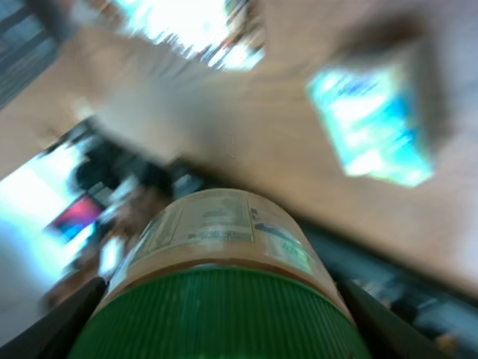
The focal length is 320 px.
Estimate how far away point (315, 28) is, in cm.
19.0
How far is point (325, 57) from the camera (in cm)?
20.0
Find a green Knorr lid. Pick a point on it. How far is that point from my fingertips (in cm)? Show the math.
Where the fingertips would meet: pixel (231, 296), depth: about 9.5 cm
Green Knorr lid: pixel (211, 310), depth: about 5.9 cm
Forward = object depth - fingertip depth = 5.9 - 9.5 = -3.6 cm
Right of the fingertips: about -0.4 cm
Down from the fingertips: about -1.1 cm
Straight-line distance = sqrt(forward^2 + right^2 + down^2) = sqrt((-3.6)^2 + (-0.4)^2 + (-1.1)^2) = 3.8 cm
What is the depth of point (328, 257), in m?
0.37
